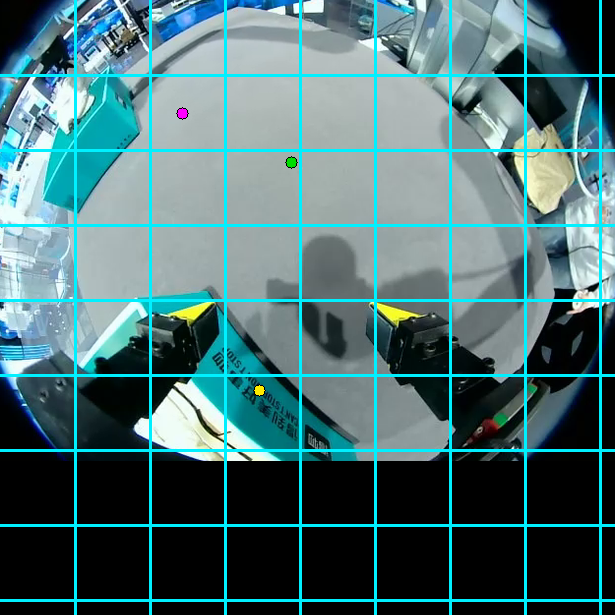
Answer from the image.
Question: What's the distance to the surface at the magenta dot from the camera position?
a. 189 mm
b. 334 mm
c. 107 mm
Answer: b

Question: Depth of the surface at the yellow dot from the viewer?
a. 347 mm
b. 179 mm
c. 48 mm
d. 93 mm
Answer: b

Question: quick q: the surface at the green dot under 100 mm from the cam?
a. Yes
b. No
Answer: b

